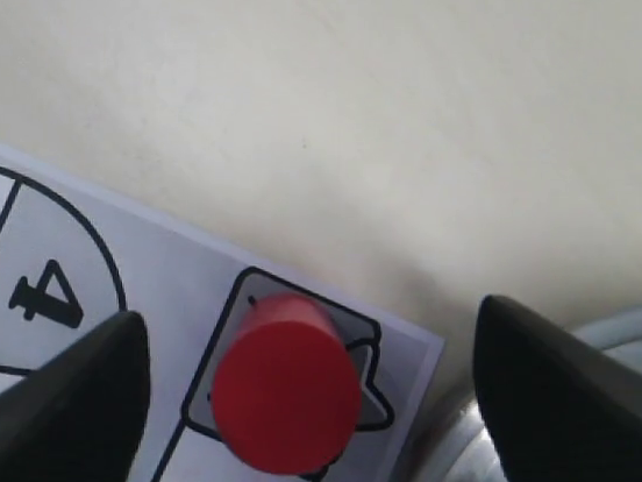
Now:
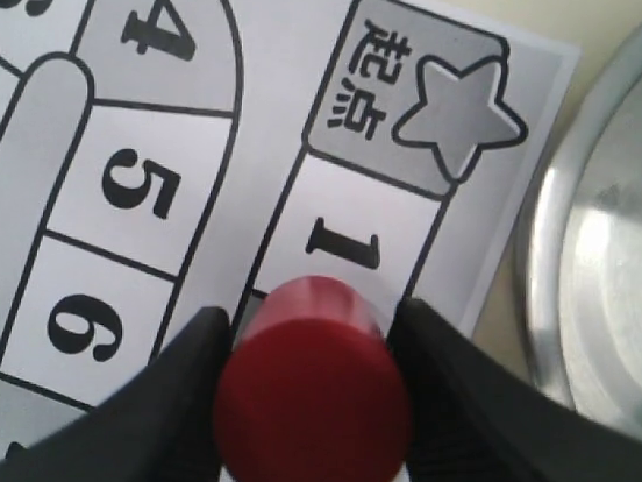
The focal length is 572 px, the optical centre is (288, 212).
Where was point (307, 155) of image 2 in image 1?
[185, 430]
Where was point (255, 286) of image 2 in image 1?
out of view
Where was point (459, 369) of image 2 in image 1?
on the gripper
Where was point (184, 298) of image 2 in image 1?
out of view
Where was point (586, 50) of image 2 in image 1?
[452, 339]
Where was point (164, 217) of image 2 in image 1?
out of view
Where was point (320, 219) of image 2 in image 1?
out of view
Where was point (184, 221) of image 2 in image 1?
out of view
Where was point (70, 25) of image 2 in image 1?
out of view
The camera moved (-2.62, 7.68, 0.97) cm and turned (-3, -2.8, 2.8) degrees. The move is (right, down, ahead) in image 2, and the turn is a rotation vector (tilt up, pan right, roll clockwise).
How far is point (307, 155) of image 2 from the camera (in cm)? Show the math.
In image 1: (185, 430)
Lens distortion: small
Without the rotation = (185, 430) rotated by (3, 2.8, -2.8) degrees = (225, 399)
Parallax in y = 399 − 155 = 244 px
Pixels from centre = 399 − 212 = 187 px
Depth = (focal length × move down − pixels from centre × move ahead) / parallax = (572 × 7.68 − 187 × 0.97) / 244 = (4392.96 − 181.39) / 244 = 4211.57 / 244 = 17.3 cm
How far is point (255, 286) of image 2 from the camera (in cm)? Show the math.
In image 1: out of view, so can't triangulate
Depth by eye ≈ 17.7 cm
